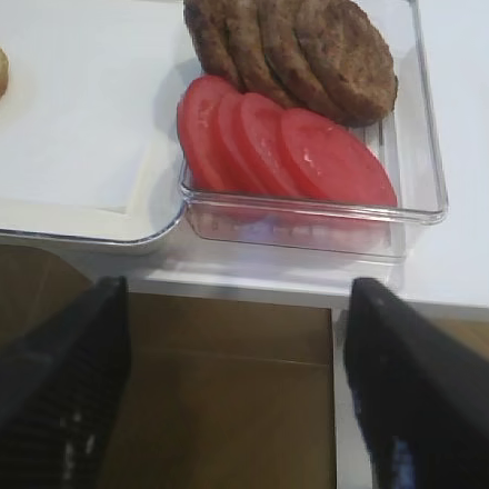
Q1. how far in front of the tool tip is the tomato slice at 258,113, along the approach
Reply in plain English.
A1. Looking down the gripper's axis, the fingertips are behind the tomato slice at 258,113 by 189 millimetres.

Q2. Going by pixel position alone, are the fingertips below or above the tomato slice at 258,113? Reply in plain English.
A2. In the picture, the fingertips are below the tomato slice at 258,113.

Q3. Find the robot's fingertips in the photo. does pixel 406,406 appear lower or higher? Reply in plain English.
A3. In the photo, pixel 406,406 appears lower than the robot's fingertips.

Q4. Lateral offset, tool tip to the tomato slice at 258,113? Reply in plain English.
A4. Lining my fingers up with the tomato slice at 258,113 takes a sideways move of 11 millimetres to the right.

